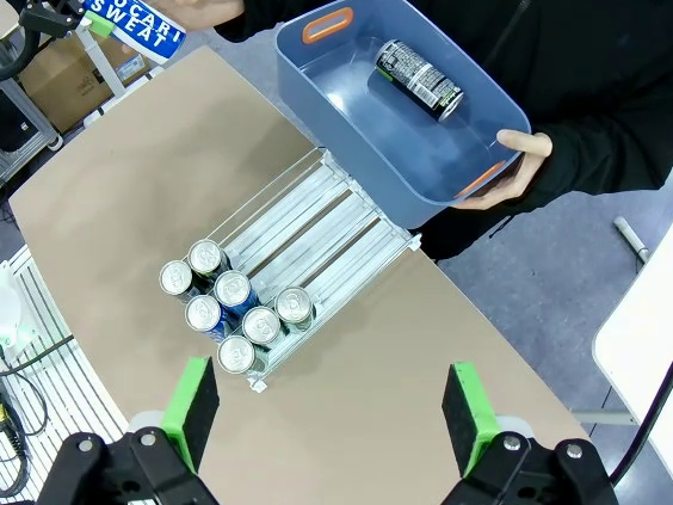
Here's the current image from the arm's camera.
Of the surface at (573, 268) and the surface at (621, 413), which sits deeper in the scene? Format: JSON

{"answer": "surface at (573, 268)"}

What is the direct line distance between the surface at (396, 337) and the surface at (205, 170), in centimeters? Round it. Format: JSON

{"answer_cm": 48}

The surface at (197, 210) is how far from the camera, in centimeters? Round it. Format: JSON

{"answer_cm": 77}

